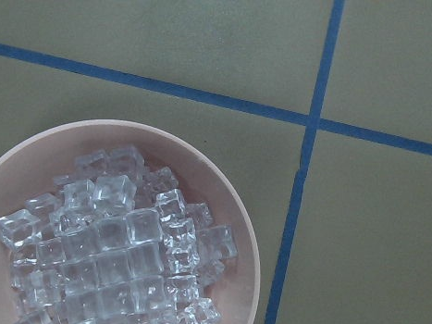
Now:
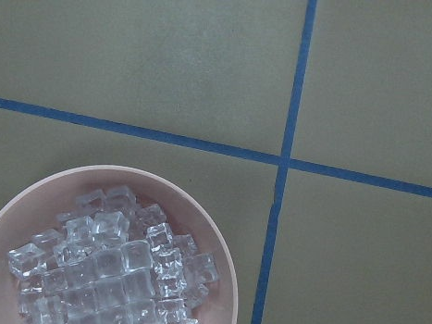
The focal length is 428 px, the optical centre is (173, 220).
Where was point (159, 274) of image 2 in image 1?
[169, 247]
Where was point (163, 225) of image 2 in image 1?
[174, 192]
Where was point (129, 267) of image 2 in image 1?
[136, 238]
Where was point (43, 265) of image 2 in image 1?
[38, 234]
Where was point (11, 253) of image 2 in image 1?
[1, 220]
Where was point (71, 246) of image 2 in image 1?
[69, 214]
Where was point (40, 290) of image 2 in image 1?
[34, 262]
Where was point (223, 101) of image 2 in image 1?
[245, 49]
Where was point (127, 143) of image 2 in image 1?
[134, 96]
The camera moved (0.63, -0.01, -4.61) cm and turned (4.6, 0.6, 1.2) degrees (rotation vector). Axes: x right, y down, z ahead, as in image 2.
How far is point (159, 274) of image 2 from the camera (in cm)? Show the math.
Match in image 1: (169, 247)
Lens distortion: small
Without the rotation = (169, 247) rotated by (-4.6, -0.6, -1.2) degrees = (165, 282)
Shift in y = 282 - 274 = 8 px, too small to triangulate
Depth by eye: about 36.1 cm
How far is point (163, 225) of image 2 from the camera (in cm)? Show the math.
Match in image 1: (174, 192)
Lens distortion: small
Without the rotation = (174, 192) rotated by (-4.6, -0.6, -1.2) degrees = (169, 226)
Shift in x = 169 - 163 = 6 px, too small to triangulate
Depth by eye: about 36.5 cm
